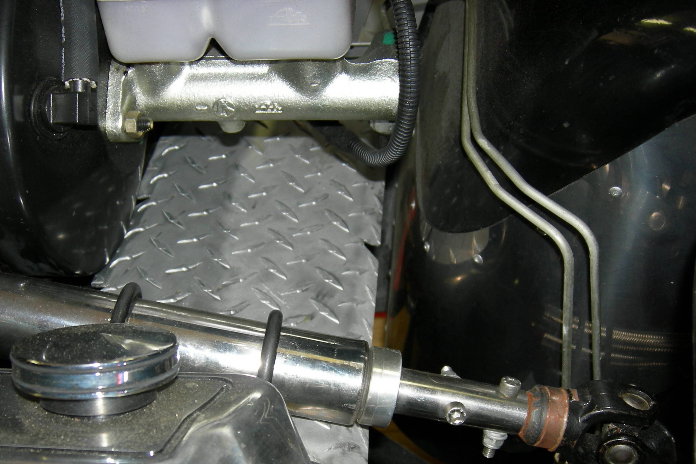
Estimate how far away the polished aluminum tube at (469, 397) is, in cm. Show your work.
Opposite edges: (398, 390), (527, 415)
True size ≈ 6.6 cm
Size in the image = √((527 - 398)² + (415 - 390)²) = 131 px
Focal length ≈ 840 px
Depth = focal length × true size / size in the image = 840 × 6.6 / 131 = 42.3 cm
